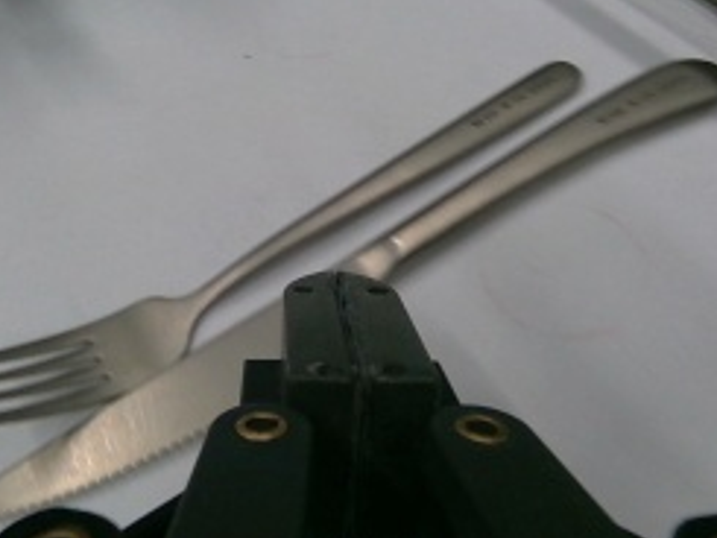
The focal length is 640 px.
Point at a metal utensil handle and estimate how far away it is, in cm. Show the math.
Location: (551, 83)
Endpoints: (195, 297), (574, 70)
Apparent size = √((574 - 195)² + (297 - 70)²) = 442 px
True size ≈ 12.7 cm
Distance = focal length × true size / apparent size = 640 × 12.7 / 442 = 18.4 cm
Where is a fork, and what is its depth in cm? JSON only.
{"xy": [86, 364], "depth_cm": 16.4}
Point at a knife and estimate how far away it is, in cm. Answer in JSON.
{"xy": [159, 416], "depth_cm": 15.4}
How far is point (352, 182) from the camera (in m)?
0.18
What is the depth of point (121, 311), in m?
0.17
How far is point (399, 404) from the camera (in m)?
0.07
